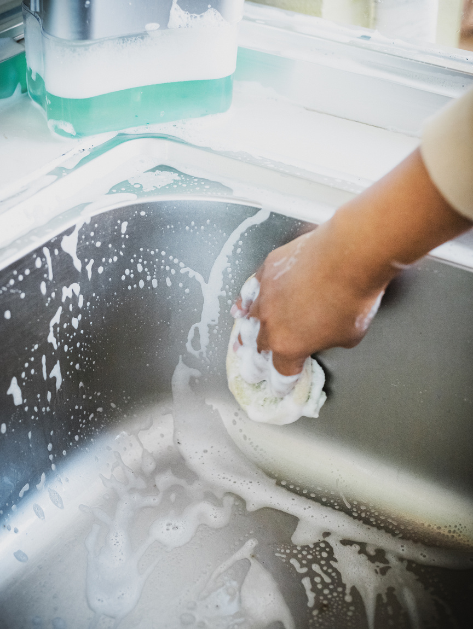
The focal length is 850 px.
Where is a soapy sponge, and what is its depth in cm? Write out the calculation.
Location: (266, 378)
Opposite edges: (242, 288), (297, 419)
Apparent size = √((297 - 242)² + (419 - 288)²) = 142 px
Actual size ≈ 9.5 cm
Distance = focal length × actual size / apparent size = 850 × 9.5 / 142 = 56.9 cm
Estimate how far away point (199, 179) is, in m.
0.584
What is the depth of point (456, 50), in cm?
63.1
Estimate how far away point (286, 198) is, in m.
0.562
